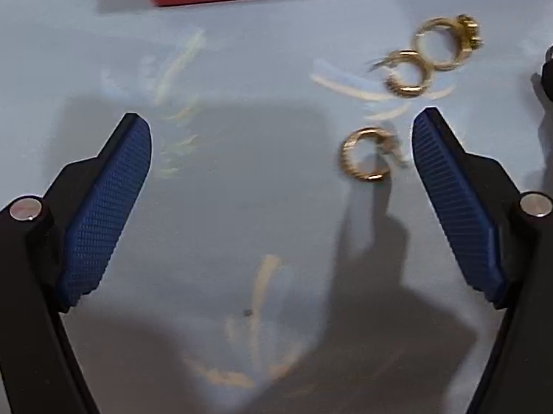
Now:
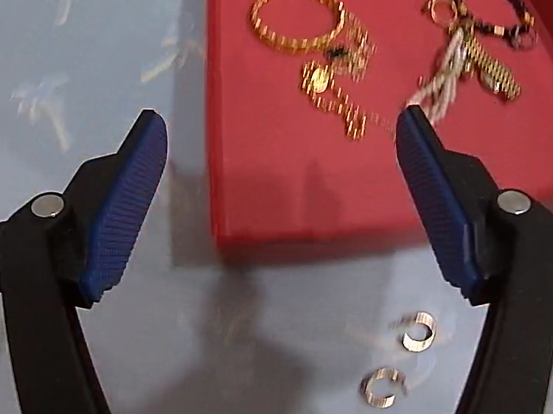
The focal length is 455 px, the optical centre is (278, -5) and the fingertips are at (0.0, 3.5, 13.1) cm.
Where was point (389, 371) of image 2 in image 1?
[376, 133]
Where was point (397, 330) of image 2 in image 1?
[381, 73]
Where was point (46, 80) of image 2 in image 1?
out of view
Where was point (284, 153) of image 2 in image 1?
out of view
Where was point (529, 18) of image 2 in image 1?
out of view
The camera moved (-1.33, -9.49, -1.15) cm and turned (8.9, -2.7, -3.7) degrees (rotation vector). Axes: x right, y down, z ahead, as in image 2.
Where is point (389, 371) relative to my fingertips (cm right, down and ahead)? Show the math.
Match in image 1: (376, 133)
Lens distortion: too large to triangulate
Depth by eye: about 14.2 cm
Right of the camera: about 4.8 cm
Down from the camera: about 16.3 cm
Offset = (right, down, depth) - fingertips = (4.8, 16.3, 14.2) - (0.0, 3.5, 13.1) = (4.8, 12.8, 1.1) cm
Is that point where the fingertips would close? no
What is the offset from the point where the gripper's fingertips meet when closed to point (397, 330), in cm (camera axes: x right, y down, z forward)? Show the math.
Match in image 1: (381, 73)
Lens distortion: too large to triangulate
Depth by eye: about 15.7 cm
Right of the camera: about 5.3 cm
Down from the camera: about 14.9 cm
Offset = (right, down, depth) - fingertips = (5.3, 14.9, 15.7) - (0.0, 3.5, 13.1) = (5.3, 11.4, 2.6) cm
Is that point where the fingertips would close? no
